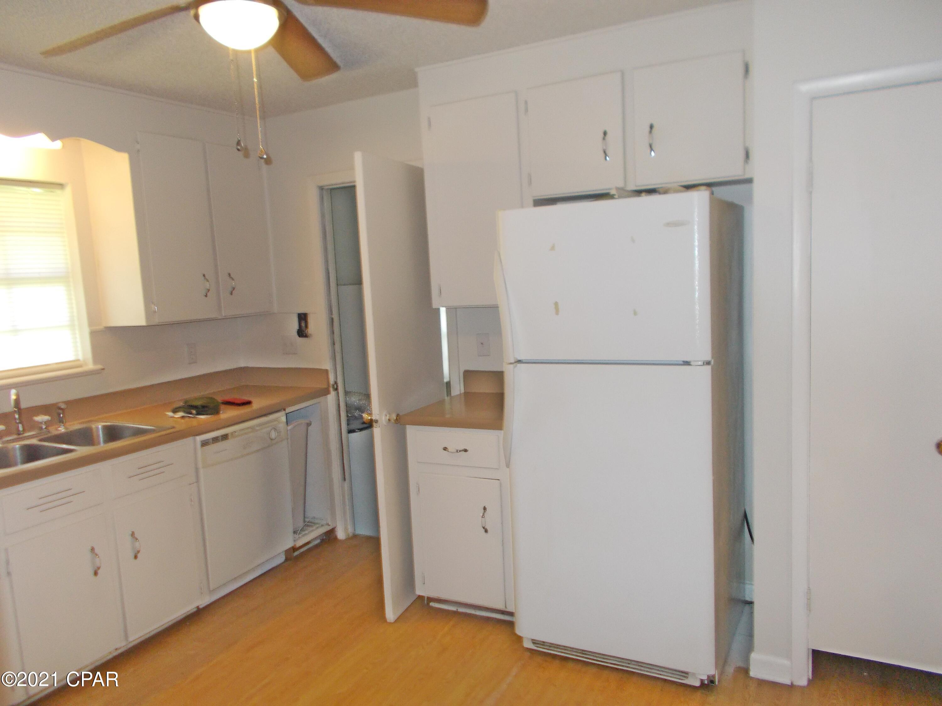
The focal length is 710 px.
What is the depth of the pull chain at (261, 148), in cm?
186.0
